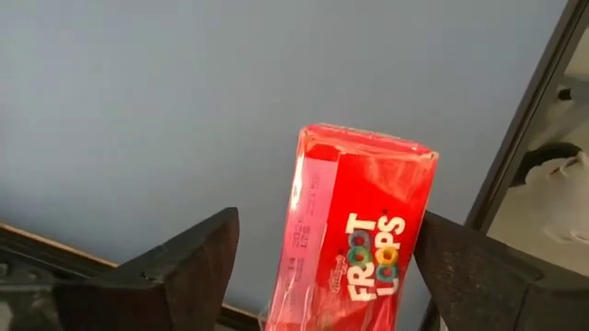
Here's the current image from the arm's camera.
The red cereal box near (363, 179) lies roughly 0.03 meters from the fingertips.
